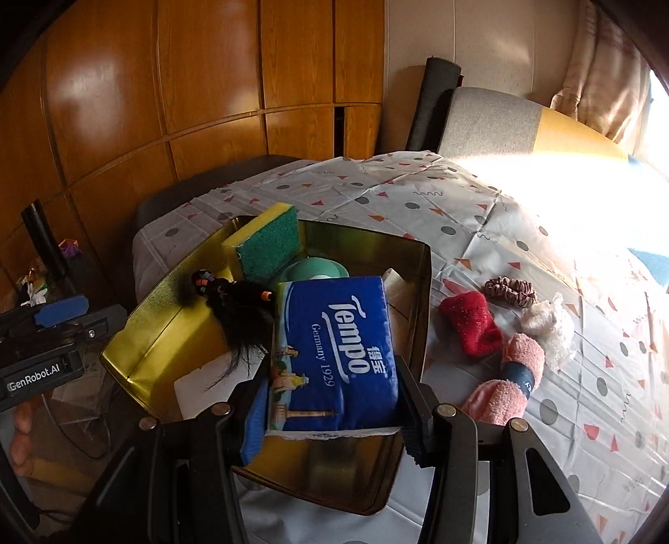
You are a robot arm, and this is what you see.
**Question:** Determine whether the point at <310, 214> is located at a distance greater than 1000mm from the camera. (Y/N)
**Answer:** N

**Question:** How far back from the lens is the point at <489, 298>?
**Answer:** It's 297mm away.

**Question:** What's the depth of the point at <251, 149> in this frame?
**Answer:** About 873mm.

**Question:** Which has the larger distance to the camera, the point at <129, 249> or the point at <342, 479>?
**Answer:** The point at <129, 249> sits farther back.

**Question:** Check whether the distance from the camera to the point at <228, 119> exceeds 1500mm. (Y/N)
**Answer:** N

**Question:** what depth is the point at <122, 332> at
**Answer:** Somewhere near 199mm.

**Question:** What's the as-the-crow-flies distance from the point at <310, 214> to the point at <129, 249>?
**Answer:** About 740mm, straight-line.

